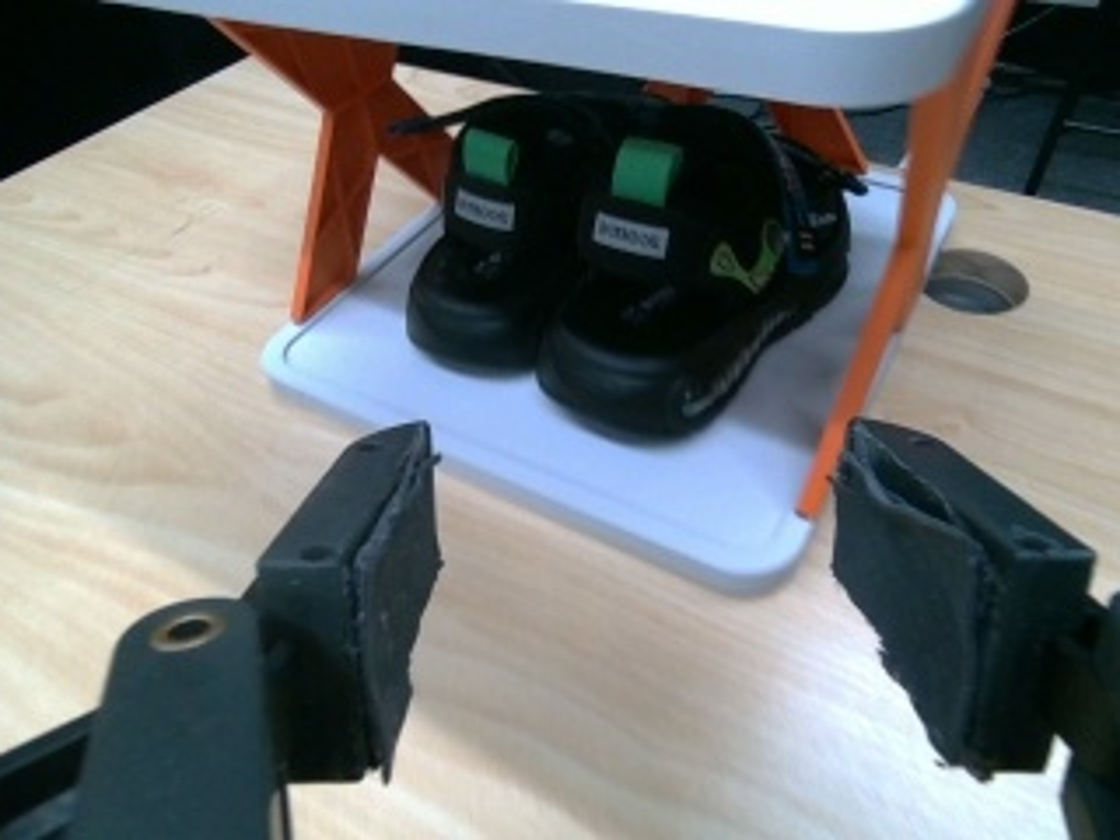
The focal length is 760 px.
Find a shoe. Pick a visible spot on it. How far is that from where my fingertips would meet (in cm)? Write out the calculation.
Where the fingertips would meet: at (636, 464), depth ≈ 11.2 cm
Shoe: at (715, 232), depth ≈ 24.2 cm
Ahead = object depth − fingertip depth = 24.2 − 11.2 = 13.0 cm
Right of the fingertips ≈ 3.6 cm
Down from the fingertips ≈ -6.6 cm
Total distance = √(ahead² + right² + down²) = √(13.0² + 3.6² + (-6.6)²) = 15.0 cm
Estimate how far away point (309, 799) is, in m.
0.213
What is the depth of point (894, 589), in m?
0.085
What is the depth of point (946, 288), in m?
0.346
